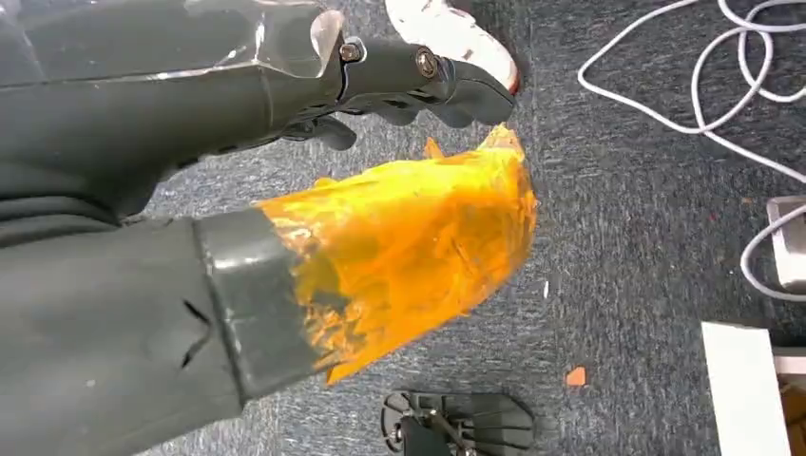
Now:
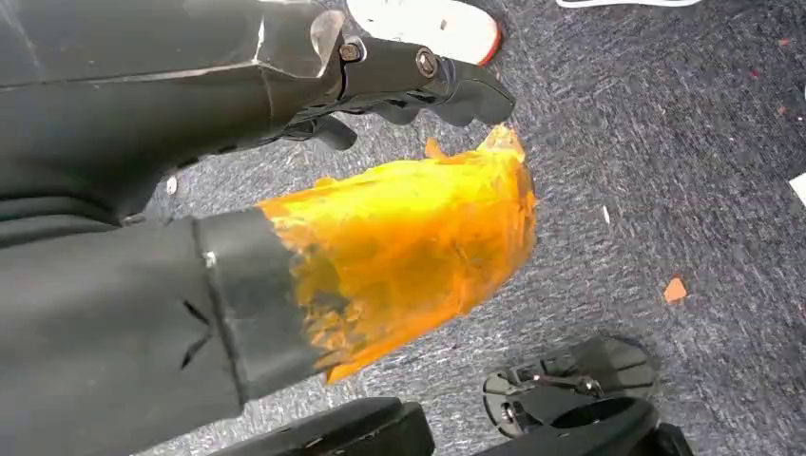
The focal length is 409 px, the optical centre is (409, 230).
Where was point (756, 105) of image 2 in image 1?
[702, 246]
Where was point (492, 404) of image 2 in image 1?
[388, 417]
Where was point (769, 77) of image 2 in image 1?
[722, 225]
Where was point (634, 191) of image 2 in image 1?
[577, 278]
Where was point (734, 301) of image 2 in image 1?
[619, 404]
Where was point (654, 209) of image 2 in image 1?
[587, 301]
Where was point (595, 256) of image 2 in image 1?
[523, 321]
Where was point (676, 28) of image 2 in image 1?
[667, 148]
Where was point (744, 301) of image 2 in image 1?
[627, 407]
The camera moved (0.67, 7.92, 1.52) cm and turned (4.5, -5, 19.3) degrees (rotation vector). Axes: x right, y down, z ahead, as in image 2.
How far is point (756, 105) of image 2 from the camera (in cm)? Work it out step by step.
Match in image 1: (702, 246)
Lens distortion: small
With the camera's turn undone = (702, 246) rotated by (-4.5, 5, -19.3) degrees = (751, 169)
Disparity in y = 169 − 105 = 64 px
Pixels from centre = 169 − 230 = -61 px
Depth = (focal length × move down − pixels from centre × move ahead) / disparity = (409 × 7.92 − (-61) × 1.52) / 64 = (3239.28 − (-92.72)) / 64 = 3332 / 64 = 52.1 cm
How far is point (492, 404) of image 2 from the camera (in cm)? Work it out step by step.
Match in image 1: (388, 417)
Lens distortion: small
With the camera's turn undone = (388, 417) rotated by (-4.5, 5, -19.3) degrees = (494, 448)
Disparity in y = 448 − 404 = 44 px
Pixels from centre = 448 − 230 = 218 px
Depth = (focal length × move down − pixels from centre × move ahead) / disparity = (409 × 7.92 − 218 × 1.52) / 44 = (3239.28 − 331.36) / 44 = 2907.92 / 44 = 66.1 cm
